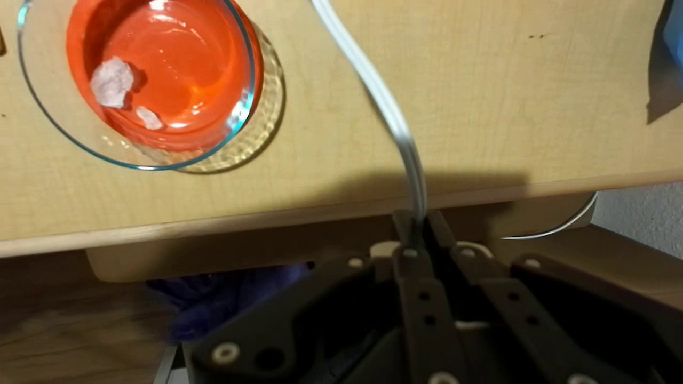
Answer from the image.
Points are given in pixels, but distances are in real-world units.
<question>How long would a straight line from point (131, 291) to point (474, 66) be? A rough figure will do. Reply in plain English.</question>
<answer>The segment joining point (131, 291) and point (474, 66) has a length of 52 in.</answer>
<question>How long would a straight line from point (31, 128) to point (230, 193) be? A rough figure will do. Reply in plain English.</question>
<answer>The segment joining point (31, 128) and point (230, 193) has a length of 7 in.</answer>
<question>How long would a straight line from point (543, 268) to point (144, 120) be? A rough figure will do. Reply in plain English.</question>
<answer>The segment joining point (543, 268) and point (144, 120) has a length of 13 in.</answer>
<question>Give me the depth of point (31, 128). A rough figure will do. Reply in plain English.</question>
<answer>Looking through the camera, point (31, 128) is about 14 in away.</answer>
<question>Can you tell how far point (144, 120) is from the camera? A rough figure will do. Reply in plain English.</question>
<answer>The camera is separated from point (144, 120) by 13 in.</answer>
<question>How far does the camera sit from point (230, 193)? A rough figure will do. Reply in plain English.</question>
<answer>The estimated depth of point (230, 193) from the camera is 15 in.</answer>
